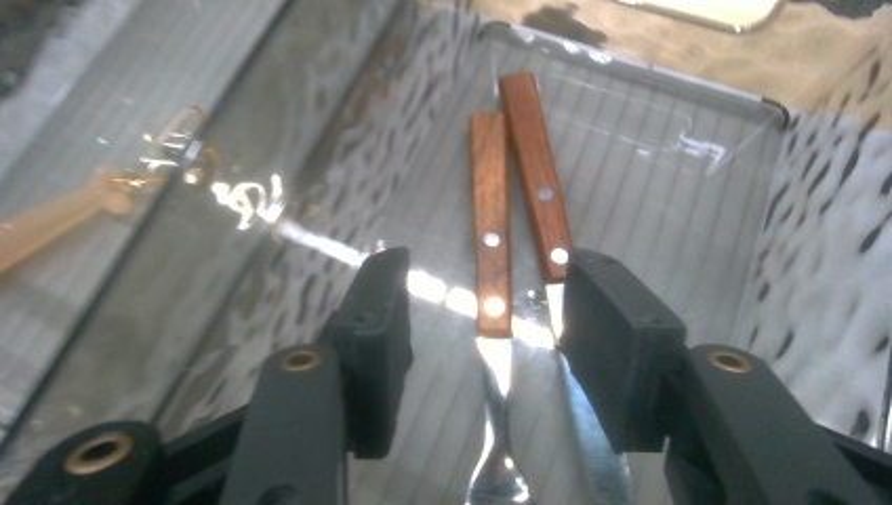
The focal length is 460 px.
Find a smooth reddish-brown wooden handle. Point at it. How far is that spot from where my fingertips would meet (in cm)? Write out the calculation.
Where the fingertips would meet: pixel (481, 279), depth ≈ 11.2 cm
Smooth reddish-brown wooden handle: pixel (518, 89), depth ≈ 20.2 cm
Forward = object depth - fingertip depth = 20.2 - 11.2 = 9.0 cm
Right of the fingertips ≈ 2.4 cm
Down from the fingertips ≈ -7.9 cm
Distance = √(forward² + right² + down²) = √(9.0² + 2.4² + (-7.9)²) = 12.2 cm
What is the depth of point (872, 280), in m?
0.117
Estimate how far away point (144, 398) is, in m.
0.148
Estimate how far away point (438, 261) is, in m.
0.194
